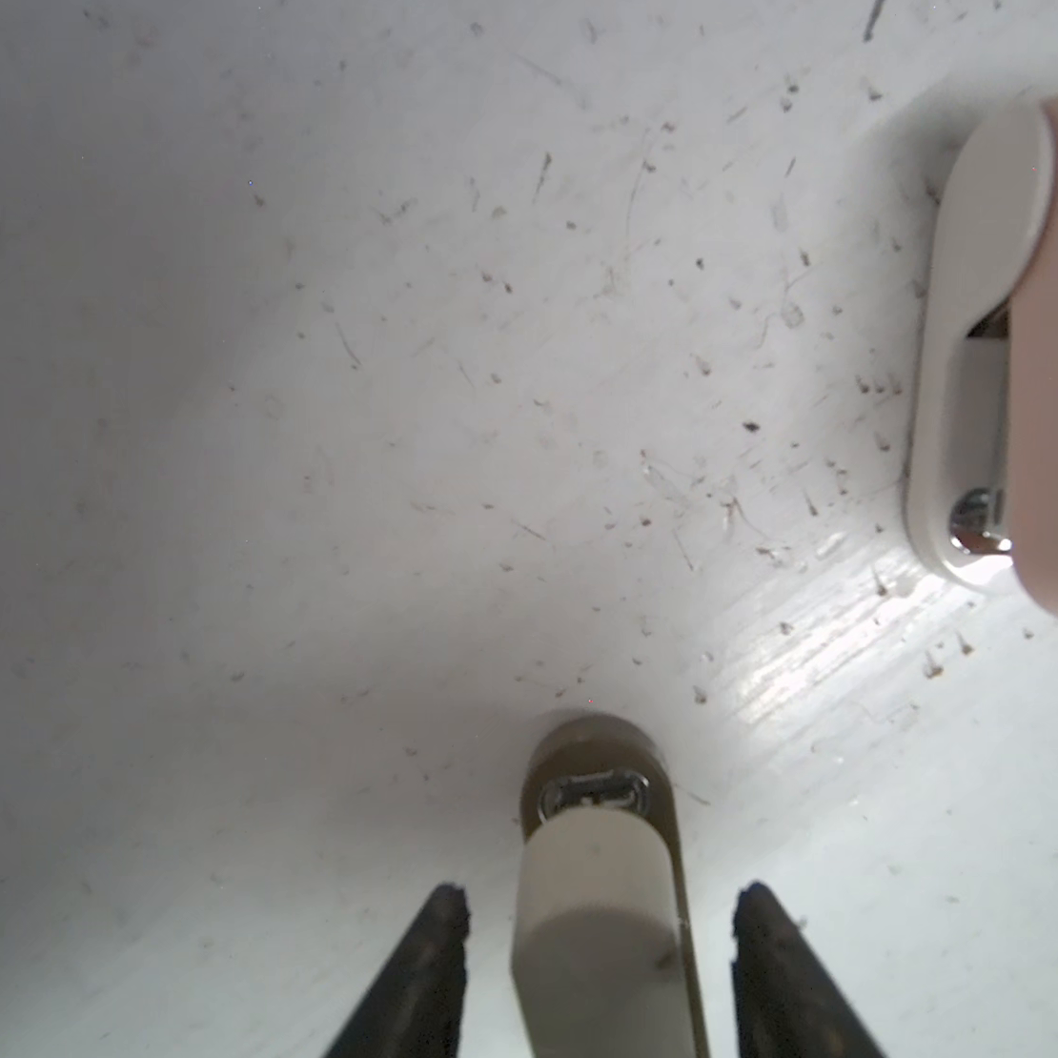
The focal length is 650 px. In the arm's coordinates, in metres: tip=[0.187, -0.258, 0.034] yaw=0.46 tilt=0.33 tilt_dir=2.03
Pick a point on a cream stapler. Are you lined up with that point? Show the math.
Cream stapler: at (597, 943)
Spot straight below the gripper: (591, 921)
Error right in the picture: about 0.001 m
Error up in the picture: about 0.009 m (as if seen from straight overhead; perspective puts the point's pixel below the landing spot)
Picture right, in the arm's axes = (cos(yaw), sin(yaw)) = (cos(0.46), sin(0.46)) = (0.896, 0.444)
Picture up, in the arm's axes = (-sin(yaw), cos(yaw)) = (-0.444, 0.896)
Move = error right * picture right + error up * picture up = 0.001 * (0.896, 0.444) + 0.009 * (-0.444, 0.896) = (-0.003, 0.009) m
Goal = tip + move = (0.187, -0.258) + (-0.003, 0.009) = (0.184, -0.249) m
Length of the move = sqrt((-0.003)^2 + 0.009^2) = 0.009 m
Lined up (within 0.02 m)? 0.009 < 0.02, so yes
